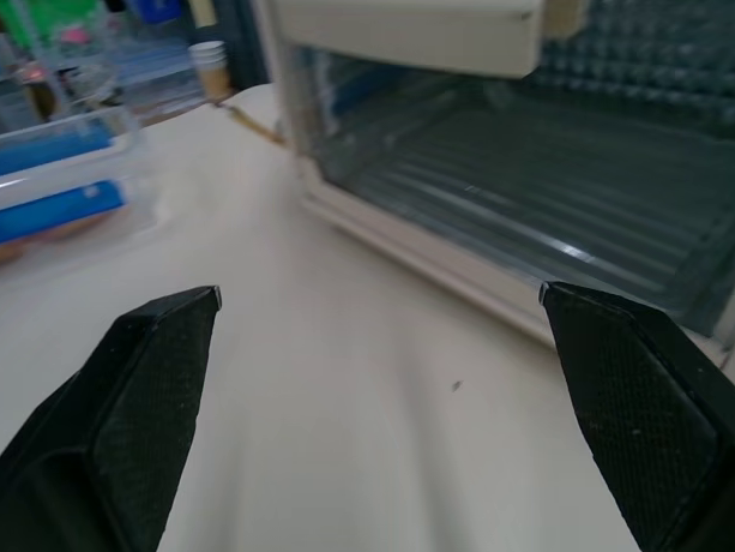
Of pixel (x=708, y=57) and pixel (x=155, y=49), the one sitting further away is pixel (x=155, y=49).
Pixel (x=319, y=207) appears at a camera distance of thirty-two centimetres.
The Euclidean distance from the container at (x=58, y=192) to pixel (x=708, y=57) measures forty-five centimetres.
From the viewpoint of this photo, the container at (x=58, y=192) is thirty-two centimetres away.
Along the camera's viewing axis, pixel (x=668, y=271) is twenty-three centimetres out.
Pixel (x=431, y=445) lies at roughly twenty centimetres from the camera.
Behind pixel (x=631, y=81), at a greater camera distance, sits pixel (x=157, y=53), by fifty-nine centimetres.
